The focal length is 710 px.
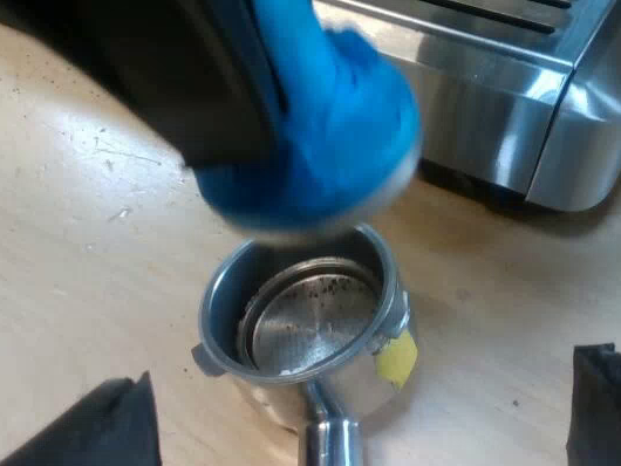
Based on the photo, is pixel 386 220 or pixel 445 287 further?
pixel 386 220

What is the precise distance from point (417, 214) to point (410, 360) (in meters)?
0.080

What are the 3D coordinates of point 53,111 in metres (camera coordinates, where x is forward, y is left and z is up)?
(0.325, 0.113, 0.053)

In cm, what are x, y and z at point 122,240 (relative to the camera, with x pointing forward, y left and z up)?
(27.4, 7.0, -0.3)

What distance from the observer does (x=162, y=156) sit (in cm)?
30.2

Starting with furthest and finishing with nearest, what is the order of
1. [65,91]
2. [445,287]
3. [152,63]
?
[65,91] > [445,287] > [152,63]

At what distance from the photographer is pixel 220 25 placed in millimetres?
112

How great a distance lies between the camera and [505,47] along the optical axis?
23.8 cm

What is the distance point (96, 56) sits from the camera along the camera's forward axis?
11.7 centimetres

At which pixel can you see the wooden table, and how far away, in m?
(66, 255), 0.271 m

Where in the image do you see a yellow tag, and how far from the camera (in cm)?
(396, 358), 19.6 cm

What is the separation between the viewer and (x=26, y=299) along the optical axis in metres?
0.259

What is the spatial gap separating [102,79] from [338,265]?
12.7cm

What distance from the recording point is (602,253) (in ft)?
0.827

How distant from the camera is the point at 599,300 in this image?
239 millimetres

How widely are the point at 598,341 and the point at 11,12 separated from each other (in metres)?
0.196

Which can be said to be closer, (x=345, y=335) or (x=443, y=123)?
(x=345, y=335)

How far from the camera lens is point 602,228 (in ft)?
0.851

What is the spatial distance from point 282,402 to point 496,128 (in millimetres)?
116
